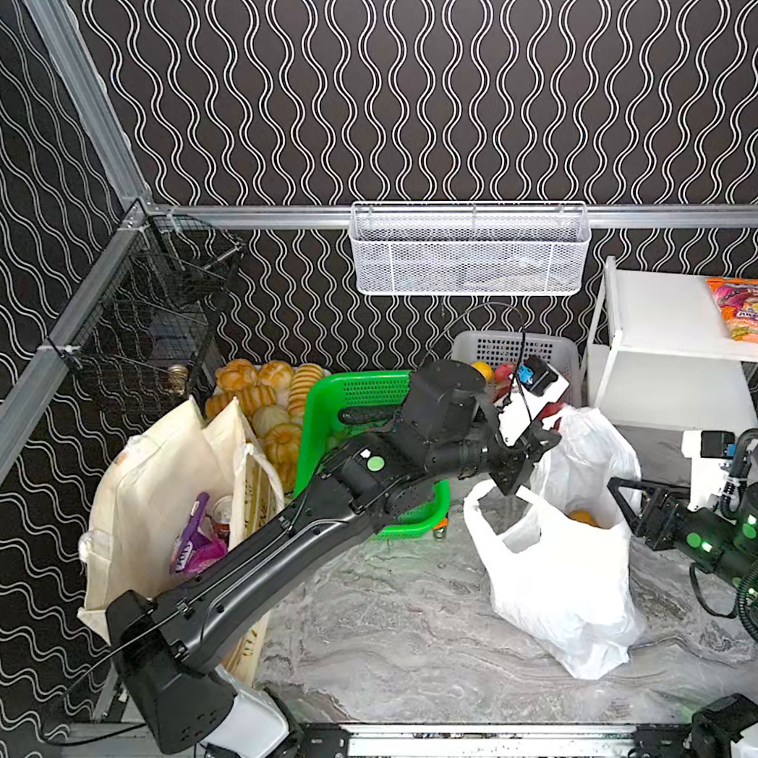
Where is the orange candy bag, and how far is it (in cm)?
(754, 311), 81.2 cm
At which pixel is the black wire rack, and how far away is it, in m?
(145, 332), 0.941 m
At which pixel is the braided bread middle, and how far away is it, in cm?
(273, 394), 116.4 cm
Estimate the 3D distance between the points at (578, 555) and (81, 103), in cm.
95.7
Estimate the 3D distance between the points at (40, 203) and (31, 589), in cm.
51.0
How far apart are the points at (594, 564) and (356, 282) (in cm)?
61.1
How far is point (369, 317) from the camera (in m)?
1.147
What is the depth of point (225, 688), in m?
0.478
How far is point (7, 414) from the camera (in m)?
0.644
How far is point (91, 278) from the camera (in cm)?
81.6
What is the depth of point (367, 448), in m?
0.499
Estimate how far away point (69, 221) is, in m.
0.774
